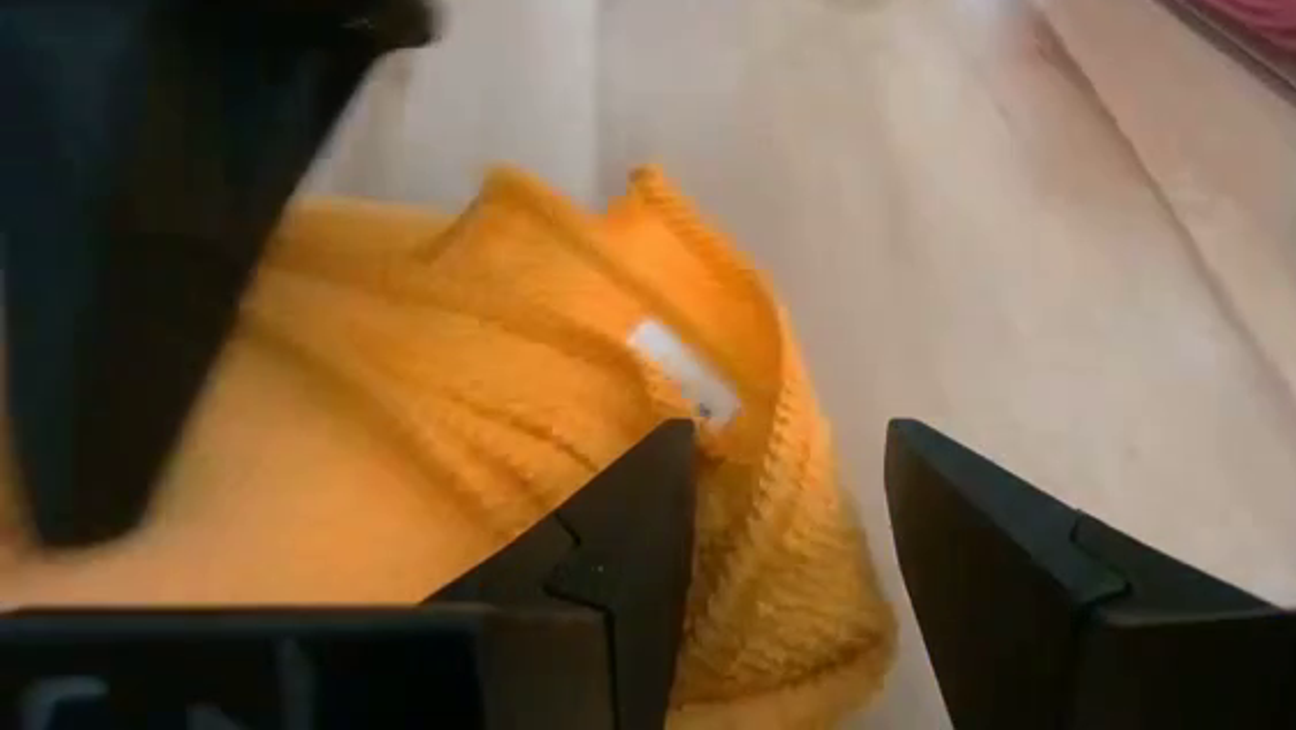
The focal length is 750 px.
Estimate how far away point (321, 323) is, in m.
0.12
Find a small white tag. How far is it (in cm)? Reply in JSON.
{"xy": [687, 383], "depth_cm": 12.1}
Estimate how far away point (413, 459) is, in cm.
11.3
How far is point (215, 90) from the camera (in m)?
0.09
